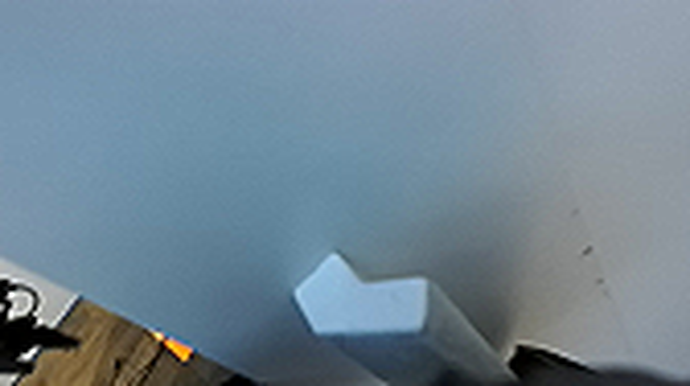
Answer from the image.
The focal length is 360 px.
> in the picture how much farther away the surface at [133, 346] is than the surface at [18, 334]
Roughly is fine. Don't use digits.
One hundred fifty-seven centimetres.
> The surface at [88, 330] — depth? Roughly is fine. Don't use digits.
Two hundred forty-eight centimetres.
> How far would I have to move to get from the surface at [133, 346] to the surface at [88, 330] in a straight line? Roughly is fine. Don't use digits.
Seventy centimetres.
